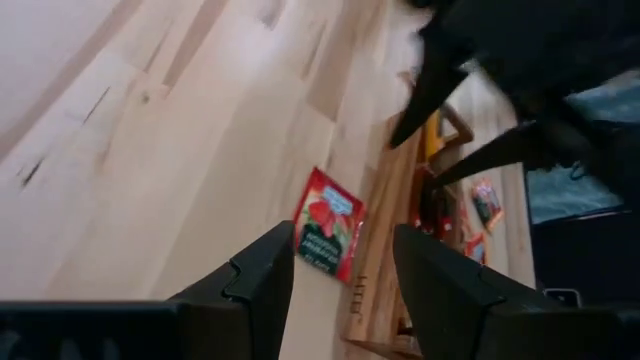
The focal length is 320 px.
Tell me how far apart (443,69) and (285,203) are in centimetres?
14.4

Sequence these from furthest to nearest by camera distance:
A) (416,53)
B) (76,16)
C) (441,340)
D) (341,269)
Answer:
(416,53) → (341,269) → (76,16) → (441,340)

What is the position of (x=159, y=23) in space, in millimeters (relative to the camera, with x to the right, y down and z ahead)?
(-114, -111, 224)

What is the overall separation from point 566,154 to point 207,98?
0.222 m

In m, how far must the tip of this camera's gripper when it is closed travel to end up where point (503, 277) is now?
0.050

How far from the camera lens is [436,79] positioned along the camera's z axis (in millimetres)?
197

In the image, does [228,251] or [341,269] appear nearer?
[228,251]

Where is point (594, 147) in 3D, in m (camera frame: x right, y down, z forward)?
(0.130, -0.017, 0.153)

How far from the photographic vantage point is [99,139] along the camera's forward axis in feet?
0.594

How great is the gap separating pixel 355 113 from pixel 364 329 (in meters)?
0.207

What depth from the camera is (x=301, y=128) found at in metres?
0.284

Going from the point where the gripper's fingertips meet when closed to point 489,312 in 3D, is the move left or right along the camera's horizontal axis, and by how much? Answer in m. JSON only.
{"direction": "right", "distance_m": 0.020}

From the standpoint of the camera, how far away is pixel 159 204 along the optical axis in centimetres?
19.2

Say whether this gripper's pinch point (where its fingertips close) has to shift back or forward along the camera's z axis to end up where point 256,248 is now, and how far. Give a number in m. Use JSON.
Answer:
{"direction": "back", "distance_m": 0.028}

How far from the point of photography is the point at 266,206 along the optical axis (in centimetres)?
23.9

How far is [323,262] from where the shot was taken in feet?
0.840

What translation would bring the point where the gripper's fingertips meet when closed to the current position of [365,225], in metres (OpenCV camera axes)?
(0.029, 0.020, 0.186)

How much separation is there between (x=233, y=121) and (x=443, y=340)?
208mm

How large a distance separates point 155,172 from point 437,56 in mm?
181

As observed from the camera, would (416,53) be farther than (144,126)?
Yes

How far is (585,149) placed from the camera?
6.07 inches

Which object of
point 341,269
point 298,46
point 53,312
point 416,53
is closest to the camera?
point 53,312

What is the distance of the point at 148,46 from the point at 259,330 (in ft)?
0.721

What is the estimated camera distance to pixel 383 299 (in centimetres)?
23.6

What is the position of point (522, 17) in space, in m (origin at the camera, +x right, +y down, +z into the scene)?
(0.077, -0.064, 0.123)

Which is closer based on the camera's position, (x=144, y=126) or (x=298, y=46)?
(x=144, y=126)

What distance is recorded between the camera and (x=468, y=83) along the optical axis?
57.9cm
